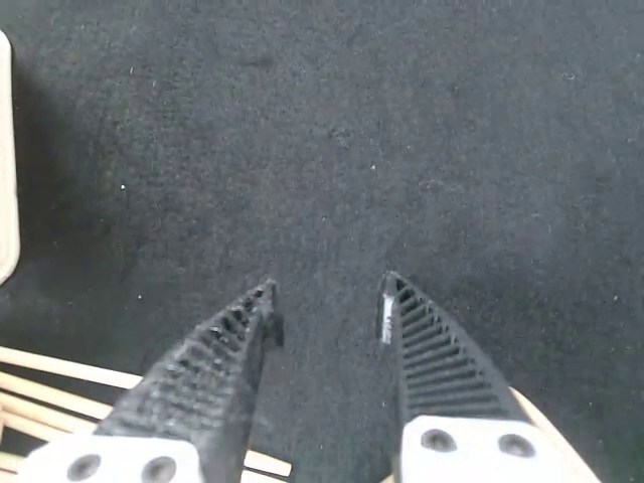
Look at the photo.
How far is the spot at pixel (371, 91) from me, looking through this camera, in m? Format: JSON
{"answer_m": 0.224}
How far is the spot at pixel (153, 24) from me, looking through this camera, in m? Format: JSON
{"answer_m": 0.237}
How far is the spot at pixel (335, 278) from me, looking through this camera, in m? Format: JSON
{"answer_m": 0.202}
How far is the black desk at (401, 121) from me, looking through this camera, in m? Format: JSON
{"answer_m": 0.220}
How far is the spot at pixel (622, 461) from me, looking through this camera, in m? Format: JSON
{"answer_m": 0.180}
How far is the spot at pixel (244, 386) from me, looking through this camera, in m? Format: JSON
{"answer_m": 0.100}
